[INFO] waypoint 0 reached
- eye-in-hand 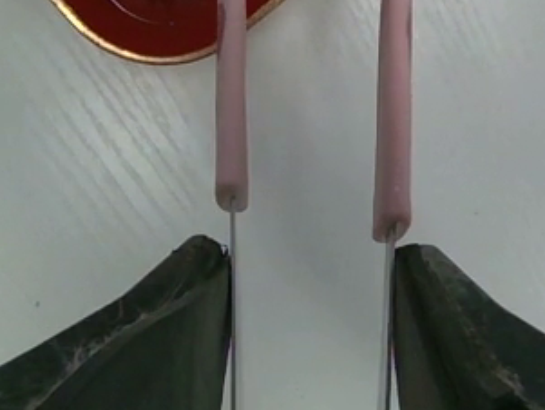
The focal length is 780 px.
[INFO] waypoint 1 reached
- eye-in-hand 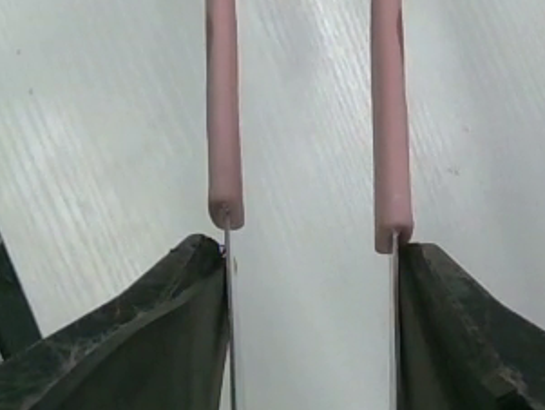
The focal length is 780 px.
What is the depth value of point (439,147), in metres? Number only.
0.342

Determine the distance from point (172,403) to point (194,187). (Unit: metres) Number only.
0.253

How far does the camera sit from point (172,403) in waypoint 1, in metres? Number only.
0.094

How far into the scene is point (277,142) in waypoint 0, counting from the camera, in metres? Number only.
0.233

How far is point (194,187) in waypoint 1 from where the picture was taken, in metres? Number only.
0.344

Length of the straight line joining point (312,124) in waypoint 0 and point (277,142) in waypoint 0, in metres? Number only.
0.012

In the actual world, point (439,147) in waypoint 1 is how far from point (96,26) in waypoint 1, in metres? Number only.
0.159

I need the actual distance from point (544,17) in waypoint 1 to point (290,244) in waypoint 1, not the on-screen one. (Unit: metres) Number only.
0.152

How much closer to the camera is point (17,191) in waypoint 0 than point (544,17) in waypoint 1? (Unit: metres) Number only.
0.102

